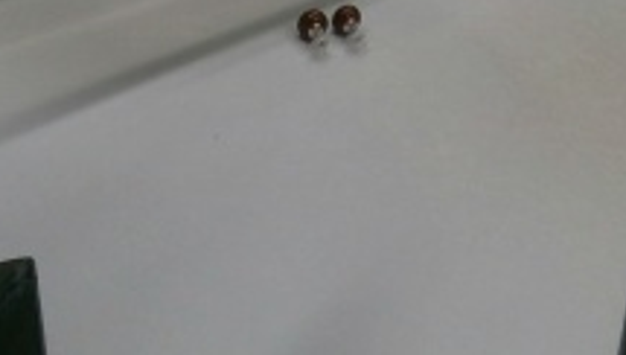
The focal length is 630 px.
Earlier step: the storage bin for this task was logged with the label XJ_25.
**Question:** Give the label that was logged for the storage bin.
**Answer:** XJ_25

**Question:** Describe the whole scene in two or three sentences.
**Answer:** A plain whitish-grey surface fills most of the slightly blurry view, with a shadowy edge running diagonally across the upper left. Near the top are two small, shiny, brownish round objects next to each other. Dark parts that look like gripper fingers show at the lower left and the right edge.

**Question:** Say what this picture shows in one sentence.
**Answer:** Two small, shiny, dark reddish-brown round objects sit side by side on a plain pale surface, with dark gripper parts at the edges of the view.

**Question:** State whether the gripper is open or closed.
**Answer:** The gripper looks open.

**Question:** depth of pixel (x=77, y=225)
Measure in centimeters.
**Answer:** I'd estimate 16.4 centimetres.

